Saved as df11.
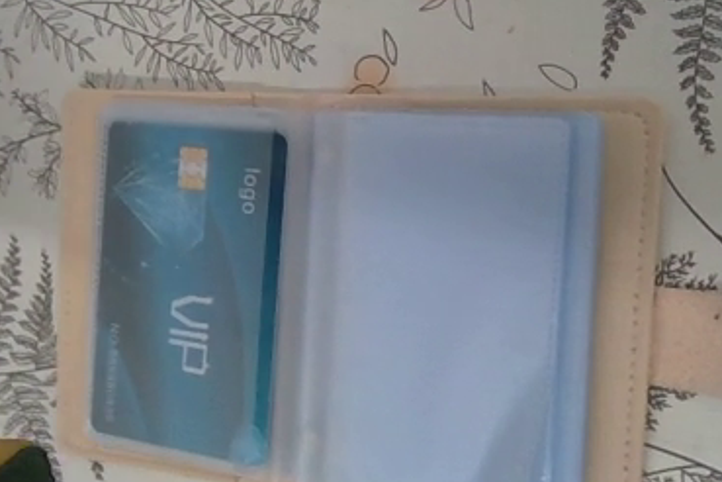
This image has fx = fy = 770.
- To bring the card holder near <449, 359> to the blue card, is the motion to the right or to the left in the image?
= left
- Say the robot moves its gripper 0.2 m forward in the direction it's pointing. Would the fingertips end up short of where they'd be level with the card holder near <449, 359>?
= No
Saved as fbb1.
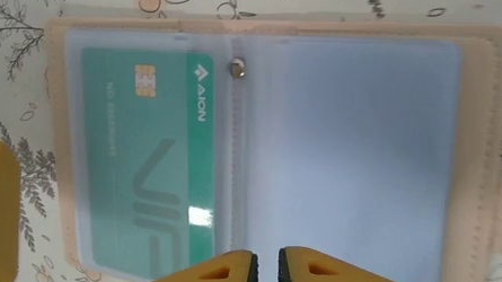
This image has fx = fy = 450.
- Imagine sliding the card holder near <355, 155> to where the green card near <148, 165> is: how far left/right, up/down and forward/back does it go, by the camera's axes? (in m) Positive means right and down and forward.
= (-0.073, +0.007, +0.033)
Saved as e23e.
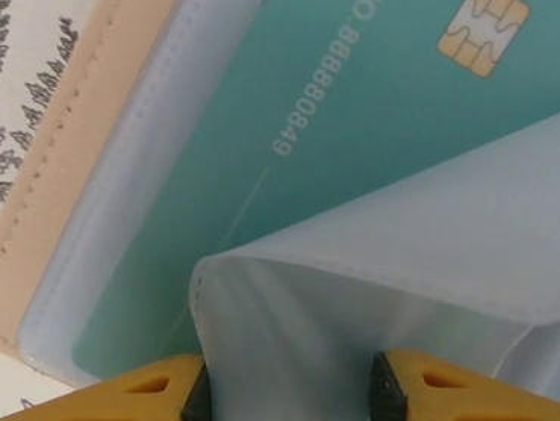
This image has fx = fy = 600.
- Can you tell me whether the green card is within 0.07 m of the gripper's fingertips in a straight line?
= Yes
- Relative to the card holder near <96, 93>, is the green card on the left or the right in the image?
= right
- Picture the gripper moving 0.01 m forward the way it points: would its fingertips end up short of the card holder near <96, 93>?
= Yes
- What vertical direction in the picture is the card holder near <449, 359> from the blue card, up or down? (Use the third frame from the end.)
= down
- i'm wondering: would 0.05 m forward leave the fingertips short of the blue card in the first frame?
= Yes
